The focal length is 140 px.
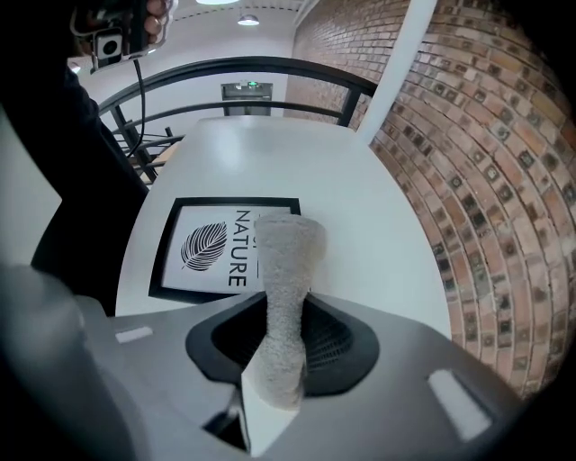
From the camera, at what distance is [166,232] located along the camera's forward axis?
159 millimetres

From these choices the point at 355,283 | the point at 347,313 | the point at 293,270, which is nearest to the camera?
the point at 347,313

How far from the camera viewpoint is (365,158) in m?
0.339

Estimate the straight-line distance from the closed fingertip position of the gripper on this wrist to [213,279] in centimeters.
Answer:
9.0

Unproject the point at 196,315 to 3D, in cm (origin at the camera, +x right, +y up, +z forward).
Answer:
(-5.0, -4.9, 5.8)

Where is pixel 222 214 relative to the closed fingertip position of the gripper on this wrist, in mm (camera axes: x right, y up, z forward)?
(-88, 72, 80)

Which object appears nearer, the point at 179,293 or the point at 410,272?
the point at 179,293

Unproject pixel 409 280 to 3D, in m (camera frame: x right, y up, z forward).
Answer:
(0.210, -0.091, 0.177)

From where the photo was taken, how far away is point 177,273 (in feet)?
0.454

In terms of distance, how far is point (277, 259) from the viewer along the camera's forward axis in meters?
0.104

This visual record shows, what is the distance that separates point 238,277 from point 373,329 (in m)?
0.141

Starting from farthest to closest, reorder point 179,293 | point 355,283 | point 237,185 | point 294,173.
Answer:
point 294,173 → point 237,185 → point 355,283 → point 179,293

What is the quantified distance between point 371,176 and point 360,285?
0.266 meters

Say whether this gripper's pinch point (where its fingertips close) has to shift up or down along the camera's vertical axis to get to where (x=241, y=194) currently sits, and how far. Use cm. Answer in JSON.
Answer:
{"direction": "up", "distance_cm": 10.7}

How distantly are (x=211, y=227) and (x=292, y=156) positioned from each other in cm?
22.5

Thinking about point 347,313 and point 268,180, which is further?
point 268,180

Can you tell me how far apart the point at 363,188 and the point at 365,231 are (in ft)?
0.363

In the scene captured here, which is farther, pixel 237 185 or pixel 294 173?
pixel 294 173

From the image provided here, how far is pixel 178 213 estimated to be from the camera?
0.577 feet

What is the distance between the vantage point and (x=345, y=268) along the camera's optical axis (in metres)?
0.173

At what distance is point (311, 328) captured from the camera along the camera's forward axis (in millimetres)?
83

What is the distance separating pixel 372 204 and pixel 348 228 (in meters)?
0.092

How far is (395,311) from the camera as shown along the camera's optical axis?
149 millimetres

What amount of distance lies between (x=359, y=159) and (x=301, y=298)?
1.251 feet

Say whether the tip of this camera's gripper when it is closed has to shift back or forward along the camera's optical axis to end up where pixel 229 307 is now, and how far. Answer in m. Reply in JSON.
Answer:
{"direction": "back", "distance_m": 0.034}

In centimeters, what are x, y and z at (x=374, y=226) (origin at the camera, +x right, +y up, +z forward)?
(15.5, 0.2, 21.7)

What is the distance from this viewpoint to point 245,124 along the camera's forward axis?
13.59 inches
